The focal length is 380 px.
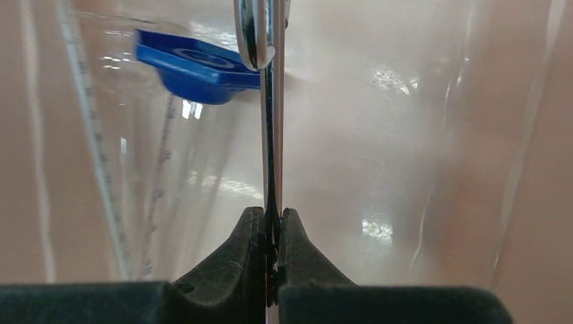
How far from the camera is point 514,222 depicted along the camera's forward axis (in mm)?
126

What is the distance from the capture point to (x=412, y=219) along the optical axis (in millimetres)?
178

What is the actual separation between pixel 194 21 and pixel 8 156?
91mm

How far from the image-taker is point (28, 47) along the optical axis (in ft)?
0.453

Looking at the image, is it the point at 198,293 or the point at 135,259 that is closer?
the point at 198,293

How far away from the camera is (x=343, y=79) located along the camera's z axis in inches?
6.54

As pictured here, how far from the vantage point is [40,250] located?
15.6 cm

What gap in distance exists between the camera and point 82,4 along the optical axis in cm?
15.6

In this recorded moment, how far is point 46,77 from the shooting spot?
14.7 cm

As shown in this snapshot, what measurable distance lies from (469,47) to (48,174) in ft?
0.599

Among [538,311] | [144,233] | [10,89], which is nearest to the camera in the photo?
[538,311]

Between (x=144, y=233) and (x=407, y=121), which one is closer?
(x=407, y=121)

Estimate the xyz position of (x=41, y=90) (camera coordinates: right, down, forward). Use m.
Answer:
(-0.096, -0.028, 0.146)

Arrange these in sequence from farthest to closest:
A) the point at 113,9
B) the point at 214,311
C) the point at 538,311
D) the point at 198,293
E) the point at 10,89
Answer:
the point at 113,9 → the point at 10,89 → the point at 538,311 → the point at 198,293 → the point at 214,311

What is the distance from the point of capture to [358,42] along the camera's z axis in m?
0.162

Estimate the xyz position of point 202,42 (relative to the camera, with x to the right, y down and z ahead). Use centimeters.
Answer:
(-3.6, -5.0, 15.9)

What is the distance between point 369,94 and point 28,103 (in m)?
0.137

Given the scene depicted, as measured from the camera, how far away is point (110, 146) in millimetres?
177

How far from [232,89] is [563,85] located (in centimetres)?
10.4

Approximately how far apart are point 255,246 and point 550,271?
0.281 feet

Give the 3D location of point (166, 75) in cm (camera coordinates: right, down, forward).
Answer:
(-4.1, -3.0, 12.9)

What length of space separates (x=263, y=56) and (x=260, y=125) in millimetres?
87

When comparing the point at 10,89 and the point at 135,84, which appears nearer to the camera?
the point at 10,89
